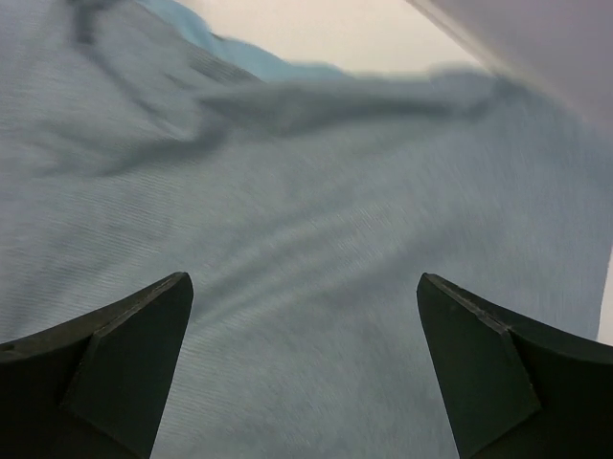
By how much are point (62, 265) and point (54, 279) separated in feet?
0.039

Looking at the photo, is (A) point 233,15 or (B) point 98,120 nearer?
(B) point 98,120

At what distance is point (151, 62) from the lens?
328 millimetres

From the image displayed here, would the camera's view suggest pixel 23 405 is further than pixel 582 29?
No

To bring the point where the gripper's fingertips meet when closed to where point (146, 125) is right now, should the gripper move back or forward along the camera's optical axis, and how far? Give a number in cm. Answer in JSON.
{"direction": "forward", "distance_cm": 16.0}

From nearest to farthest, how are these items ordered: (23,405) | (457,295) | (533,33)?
1. (23,405)
2. (457,295)
3. (533,33)

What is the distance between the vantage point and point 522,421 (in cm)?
7.6

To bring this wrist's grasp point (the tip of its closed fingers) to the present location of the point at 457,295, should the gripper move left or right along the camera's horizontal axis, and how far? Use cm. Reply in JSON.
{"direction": "right", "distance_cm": 4.6}

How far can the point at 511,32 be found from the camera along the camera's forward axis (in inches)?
17.85

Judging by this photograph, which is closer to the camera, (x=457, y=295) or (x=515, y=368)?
(x=515, y=368)

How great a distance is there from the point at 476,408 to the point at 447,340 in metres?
0.023

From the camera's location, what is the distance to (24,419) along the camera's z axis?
0.063m

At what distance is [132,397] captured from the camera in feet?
0.326

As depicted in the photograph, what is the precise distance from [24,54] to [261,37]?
0.781 feet

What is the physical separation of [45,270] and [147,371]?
222 mm

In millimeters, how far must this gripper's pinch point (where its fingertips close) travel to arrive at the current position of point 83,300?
209

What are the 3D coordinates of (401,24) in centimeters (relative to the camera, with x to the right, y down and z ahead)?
(12.4, -25.8, 46.0)

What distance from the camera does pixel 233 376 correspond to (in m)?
0.267

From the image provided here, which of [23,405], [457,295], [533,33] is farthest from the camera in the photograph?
[533,33]

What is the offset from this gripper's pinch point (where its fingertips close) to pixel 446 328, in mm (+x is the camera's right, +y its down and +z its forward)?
(45, 9, -33)

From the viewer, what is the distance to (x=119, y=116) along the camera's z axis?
310mm

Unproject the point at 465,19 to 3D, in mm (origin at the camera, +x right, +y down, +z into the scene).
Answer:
(211, -275, 477)

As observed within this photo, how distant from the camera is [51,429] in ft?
0.227

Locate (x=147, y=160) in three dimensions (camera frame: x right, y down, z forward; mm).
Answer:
(-125, -58, 303)

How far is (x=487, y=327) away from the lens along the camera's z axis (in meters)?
0.090
